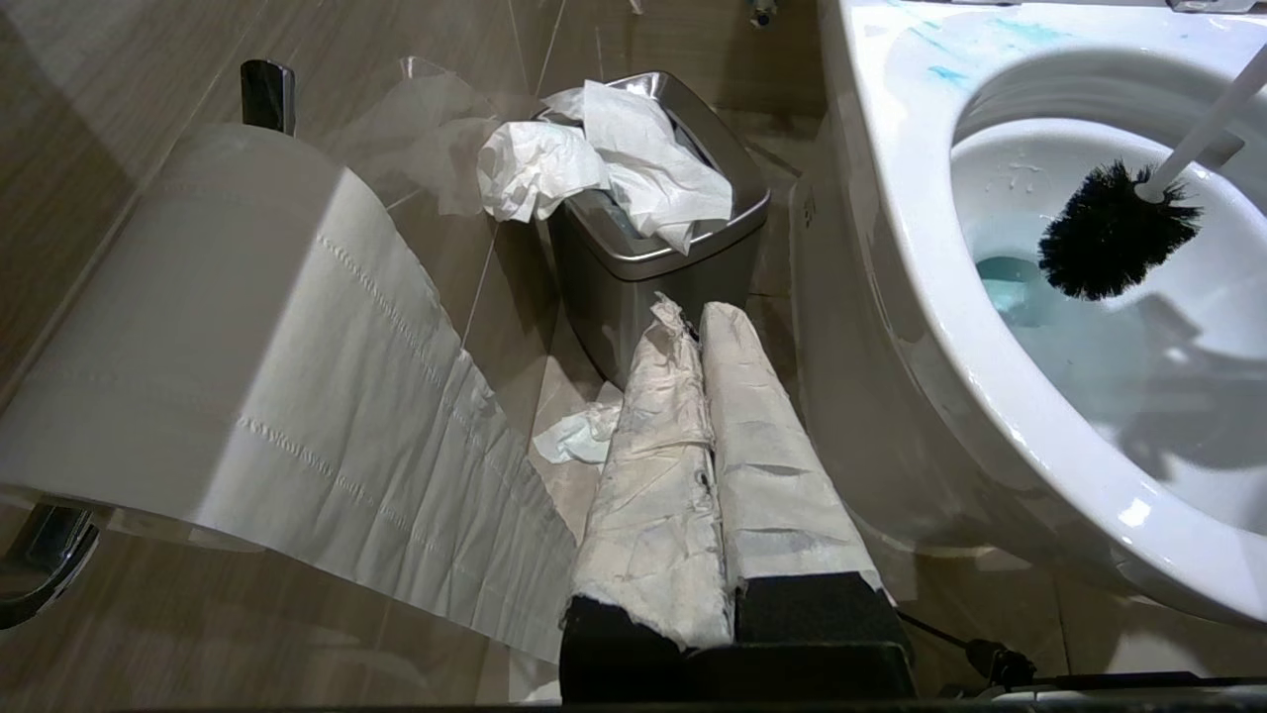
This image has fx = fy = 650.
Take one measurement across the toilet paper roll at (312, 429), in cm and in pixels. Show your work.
Physical size ≈ 9.9 cm
Endpoints: (274, 550), (383, 208)
Size in the image = sqrt((383 - 274)^2 + (550 - 208)^2) = 359 px
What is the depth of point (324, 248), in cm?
17.2
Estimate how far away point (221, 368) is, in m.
0.15
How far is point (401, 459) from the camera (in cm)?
22.9
